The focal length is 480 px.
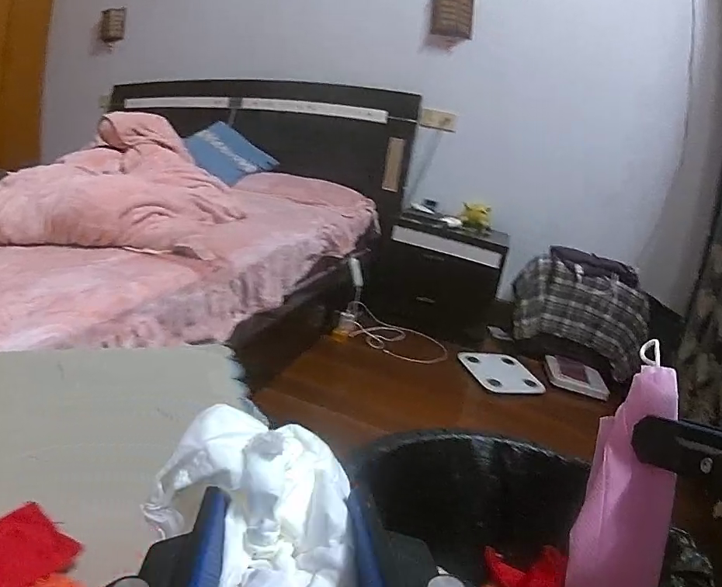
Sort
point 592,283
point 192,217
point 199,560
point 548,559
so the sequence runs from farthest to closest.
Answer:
point 592,283 > point 192,217 > point 548,559 > point 199,560

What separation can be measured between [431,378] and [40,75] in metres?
3.507

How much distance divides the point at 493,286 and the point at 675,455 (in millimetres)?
1835

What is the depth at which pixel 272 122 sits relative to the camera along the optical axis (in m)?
2.377

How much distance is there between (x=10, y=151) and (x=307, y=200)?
2530 millimetres

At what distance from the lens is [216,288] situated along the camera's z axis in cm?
109.2

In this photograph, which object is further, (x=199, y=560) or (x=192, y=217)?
(x=192, y=217)

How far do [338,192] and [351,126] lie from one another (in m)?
0.408

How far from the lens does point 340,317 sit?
1.916 meters

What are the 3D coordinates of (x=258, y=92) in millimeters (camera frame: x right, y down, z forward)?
(-508, -1107, 2376)

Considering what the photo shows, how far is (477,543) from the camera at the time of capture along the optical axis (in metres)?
0.416

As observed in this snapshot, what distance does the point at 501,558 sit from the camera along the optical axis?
1.342 ft

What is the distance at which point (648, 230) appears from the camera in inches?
78.39

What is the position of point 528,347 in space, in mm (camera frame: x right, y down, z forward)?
(753, 216, 2036)

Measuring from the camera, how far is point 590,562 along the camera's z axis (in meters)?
0.150

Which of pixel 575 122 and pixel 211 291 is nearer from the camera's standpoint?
pixel 211 291

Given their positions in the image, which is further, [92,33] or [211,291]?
[92,33]

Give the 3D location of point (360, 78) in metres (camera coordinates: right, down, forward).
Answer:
(0.032, -1.094, 2.250)

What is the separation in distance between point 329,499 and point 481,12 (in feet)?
8.070

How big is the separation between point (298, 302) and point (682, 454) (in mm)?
1384

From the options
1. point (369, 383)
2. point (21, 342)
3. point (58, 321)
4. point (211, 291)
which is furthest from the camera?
point (369, 383)

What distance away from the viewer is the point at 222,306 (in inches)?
44.36

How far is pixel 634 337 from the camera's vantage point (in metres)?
1.884
